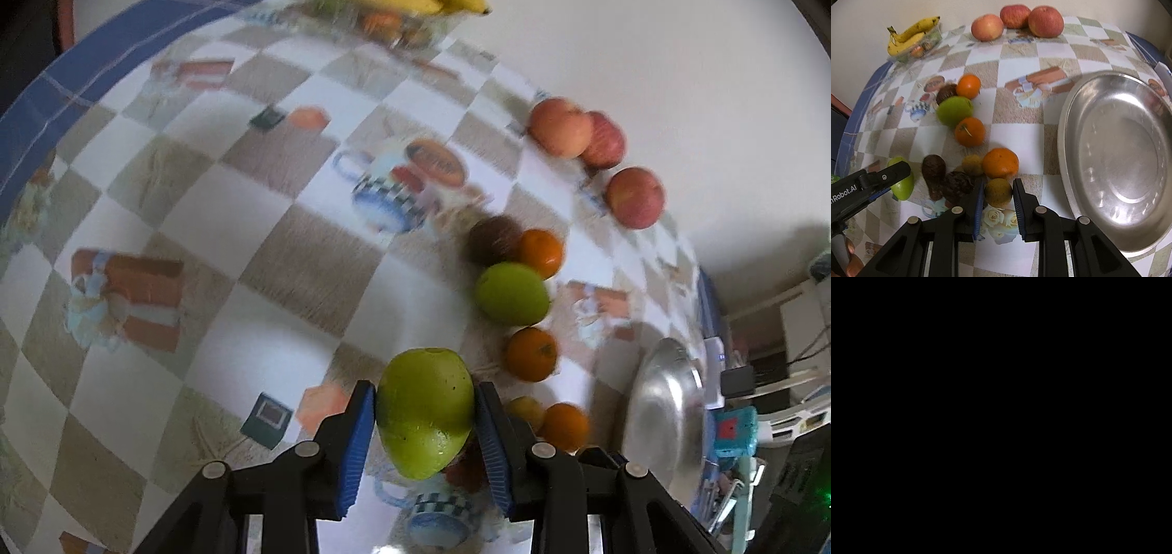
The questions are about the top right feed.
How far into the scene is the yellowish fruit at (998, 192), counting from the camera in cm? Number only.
11.6
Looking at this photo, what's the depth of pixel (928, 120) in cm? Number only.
21.6
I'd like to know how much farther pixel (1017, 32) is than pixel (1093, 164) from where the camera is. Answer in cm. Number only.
13.5
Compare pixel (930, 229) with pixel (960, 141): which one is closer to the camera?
pixel (930, 229)
